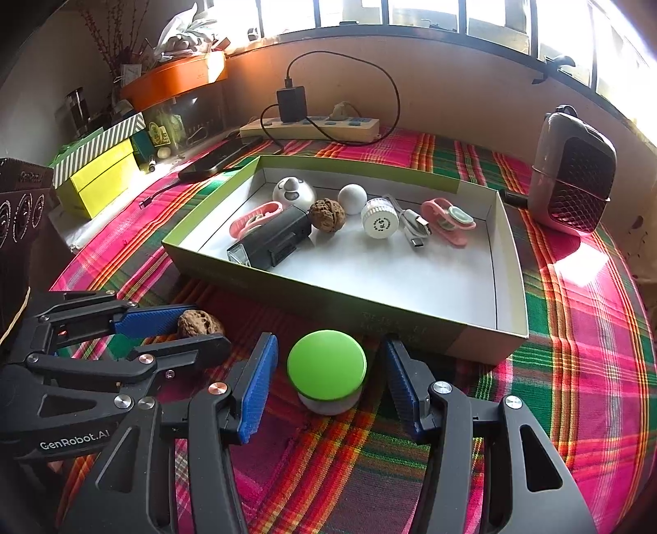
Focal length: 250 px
Q1. Could you tell me how far apart the surface at x=342, y=408 and the surface at x=453, y=84 really are?
A1. That's roughly 0.499m.

Q2. Need depth of the surface at x=337, y=224 from the camera.
A2. It's roughly 0.188m from the lens.

Q3. Measure the surface at x=337, y=224 to the surface at x=263, y=191, straight line.
A3. Just about 0.112m.

Q4. Let me know whether the surface at x=382, y=383 is farther from the camera than 0.07m. Return a boolean.
A4. true

Q5. how far the surface at x=320, y=292 from the surface at x=382, y=383
A5. Approximately 0.059m.

Q6. I'm trying to tell which is farther from the camera, the surface at x=342, y=408 or the surface at x=453, y=84.
A6. It would be the surface at x=453, y=84.

